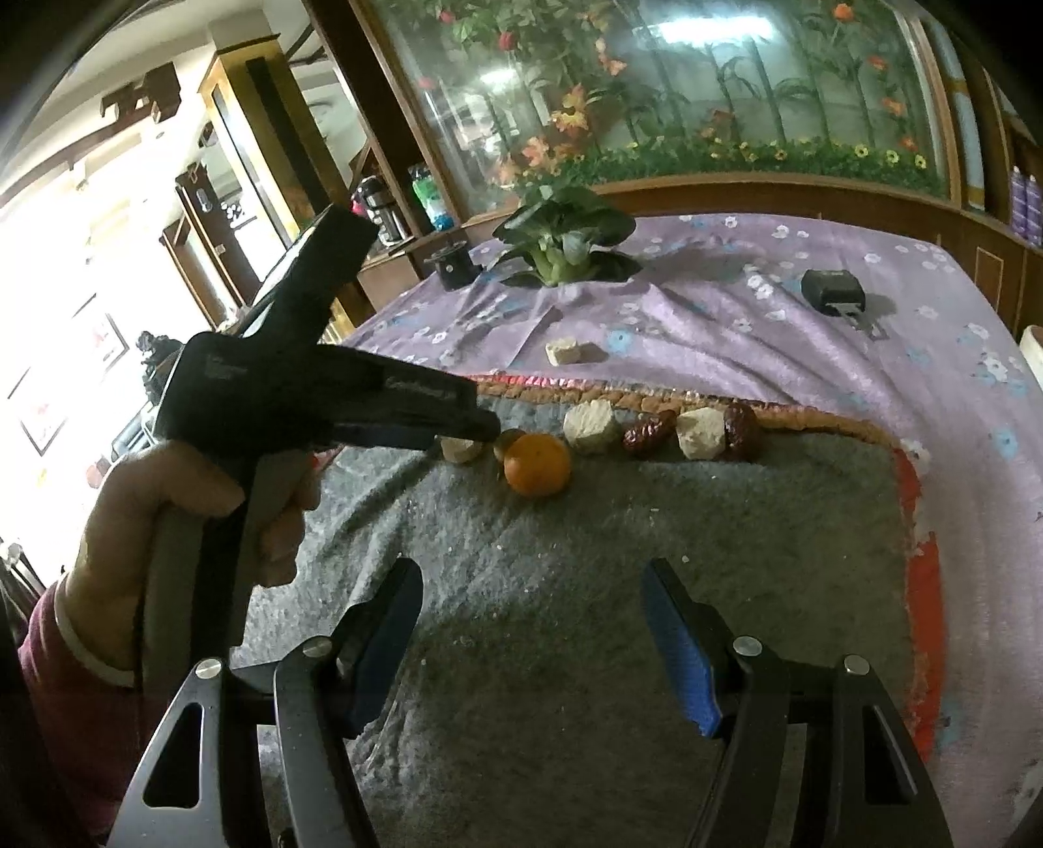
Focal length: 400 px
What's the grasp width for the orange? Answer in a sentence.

It's about 1.3 inches across.

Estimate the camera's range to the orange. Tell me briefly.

7.5 inches, roughly.

